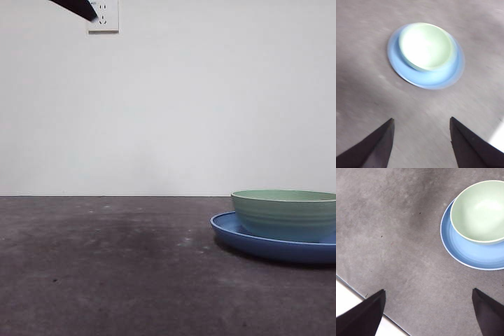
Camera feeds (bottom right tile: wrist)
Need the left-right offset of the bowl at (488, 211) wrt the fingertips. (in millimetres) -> Close to 134 mm to the right.
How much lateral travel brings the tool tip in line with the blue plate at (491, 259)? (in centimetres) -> 12.5 cm to the right or so.
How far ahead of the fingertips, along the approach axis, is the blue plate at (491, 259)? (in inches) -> Close to 7.8 in.
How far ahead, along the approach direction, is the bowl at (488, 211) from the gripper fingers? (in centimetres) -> 27.4 cm along the approach axis.
